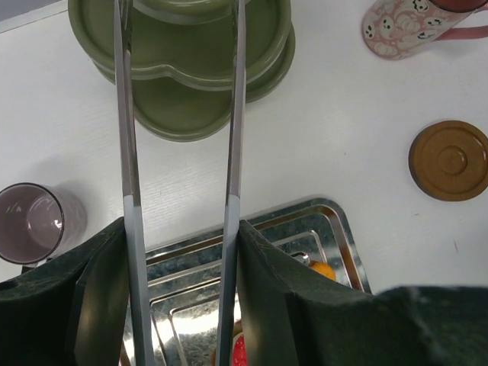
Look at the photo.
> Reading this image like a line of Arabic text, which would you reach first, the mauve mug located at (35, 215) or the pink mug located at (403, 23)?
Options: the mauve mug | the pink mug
the pink mug
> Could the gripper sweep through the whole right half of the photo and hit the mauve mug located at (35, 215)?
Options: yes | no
no
